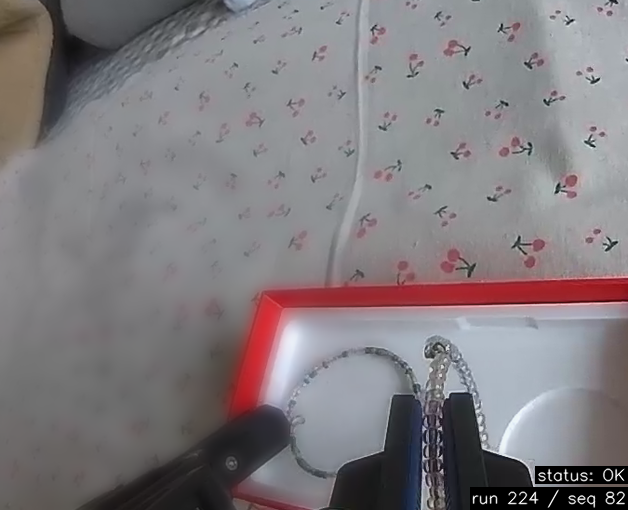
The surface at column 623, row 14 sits 27.2 centimeters from the camera.
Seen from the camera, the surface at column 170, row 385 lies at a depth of 33.9 centimeters.
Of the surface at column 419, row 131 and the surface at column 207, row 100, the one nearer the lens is the surface at column 419, row 131.
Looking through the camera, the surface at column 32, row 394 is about 44.0 centimeters away.
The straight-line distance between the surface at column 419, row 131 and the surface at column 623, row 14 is 14.1 centimeters.
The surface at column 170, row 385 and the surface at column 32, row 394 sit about 19.0 centimeters from each other.
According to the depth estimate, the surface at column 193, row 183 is 42.7 centimeters from the camera.
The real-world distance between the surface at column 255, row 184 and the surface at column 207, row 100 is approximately 10.3 centimeters.
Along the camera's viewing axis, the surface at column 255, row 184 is 39.4 centimeters out.
